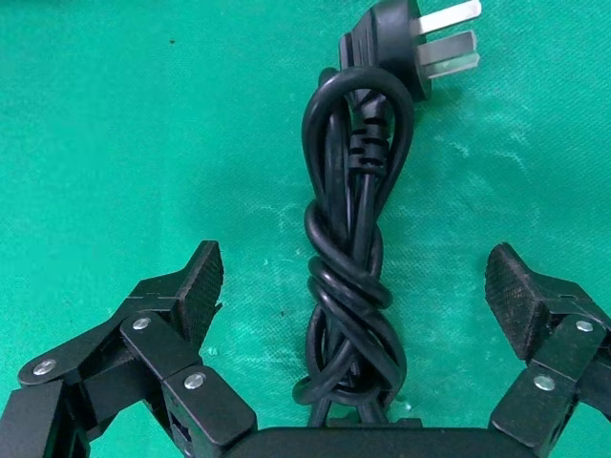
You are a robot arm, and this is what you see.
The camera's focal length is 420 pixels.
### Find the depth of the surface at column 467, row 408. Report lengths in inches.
I'd estimate 6.7 inches.

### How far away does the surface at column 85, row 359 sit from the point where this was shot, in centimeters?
Its depth is about 9.8 centimeters.

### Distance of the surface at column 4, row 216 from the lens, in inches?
8.6 inches from the camera.

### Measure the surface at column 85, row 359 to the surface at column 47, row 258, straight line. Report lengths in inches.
Straight line: 5.6 inches.

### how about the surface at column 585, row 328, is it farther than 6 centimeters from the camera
yes

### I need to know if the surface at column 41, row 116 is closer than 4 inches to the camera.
no

